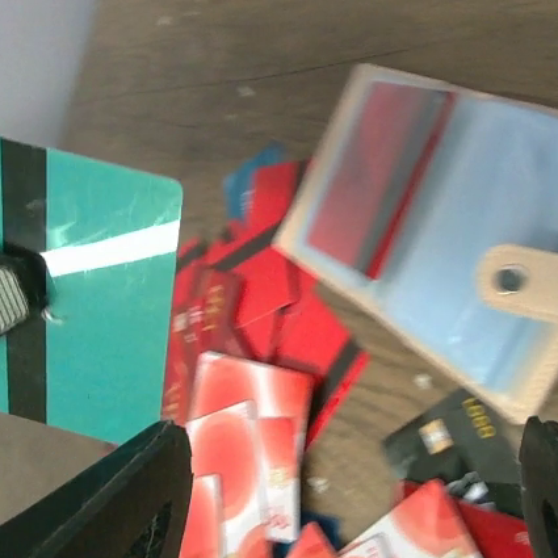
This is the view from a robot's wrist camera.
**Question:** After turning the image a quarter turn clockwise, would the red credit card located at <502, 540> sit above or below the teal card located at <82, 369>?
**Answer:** below

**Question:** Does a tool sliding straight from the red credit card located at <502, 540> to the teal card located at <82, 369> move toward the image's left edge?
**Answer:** yes

